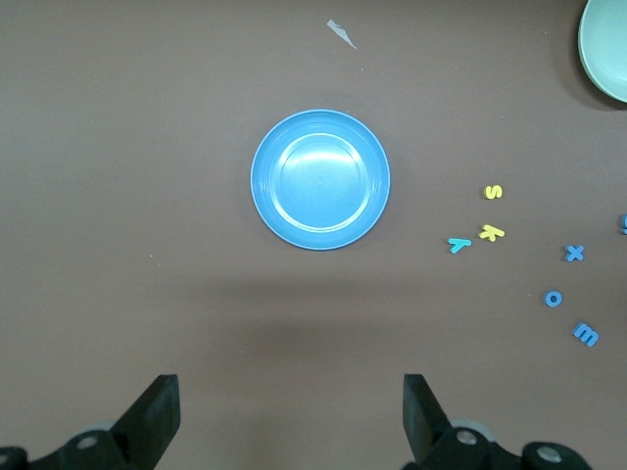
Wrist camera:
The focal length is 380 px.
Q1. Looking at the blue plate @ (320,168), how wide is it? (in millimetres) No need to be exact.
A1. around 196 mm

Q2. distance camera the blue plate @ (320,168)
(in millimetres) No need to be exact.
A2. around 552 mm

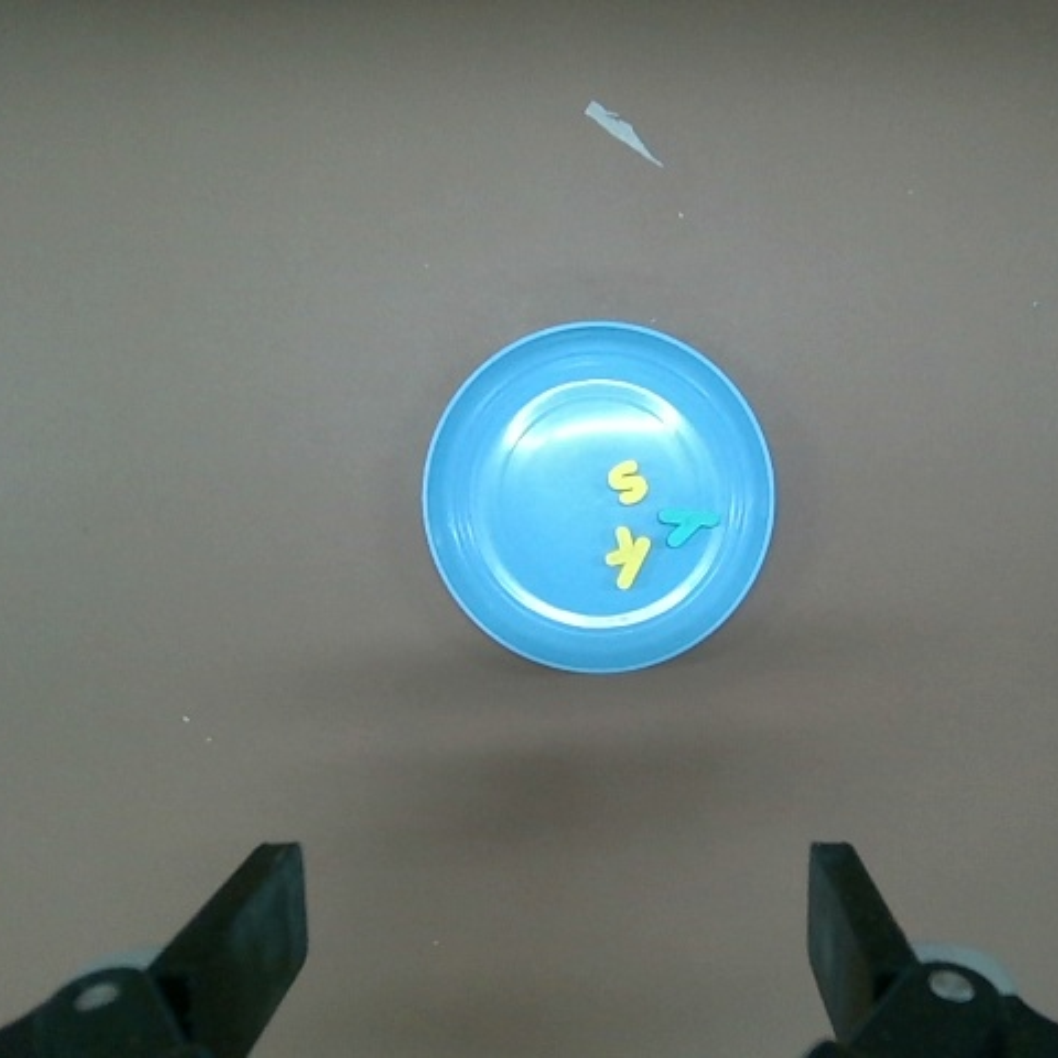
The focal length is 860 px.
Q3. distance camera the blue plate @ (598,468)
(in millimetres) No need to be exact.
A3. around 496 mm

